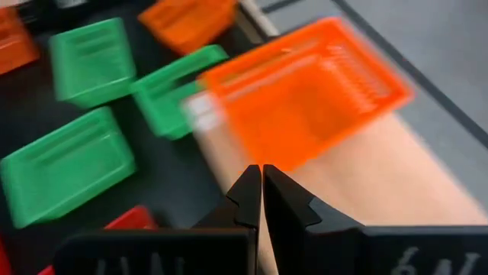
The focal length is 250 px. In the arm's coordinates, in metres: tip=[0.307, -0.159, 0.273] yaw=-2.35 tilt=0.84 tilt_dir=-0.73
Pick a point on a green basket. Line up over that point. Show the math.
Green basket: at (65, 168)
Spot straight below the gripper: (260, 237)
Error right in the picture ≈ -0.318 m
Error up in the picture ≈ 0.103 m
Picture right, in the arm's axes = (cos(yaw), sin(yaw)) = (cos(-2.35), sin(-2.35)) = (-0.703, -0.711)
Picture up, in the arm's axes = (-sin(yaw), cos(yaw)) = (0.711, -0.703)
Move = error right × picture right + error up × picture up = -0.318 × (-0.703, -0.711) + 0.103 × (0.711, -0.703) = (0.297, 0.154) m
Target = tip + move = (0.307, -0.159) + (0.297, 0.154) = (0.604, -0.005) m
Distance to move = √(0.297² + 0.154²) = 0.335 m
Lined up already (within 0.02 m)? 0.335 ≥ 0.02, so no
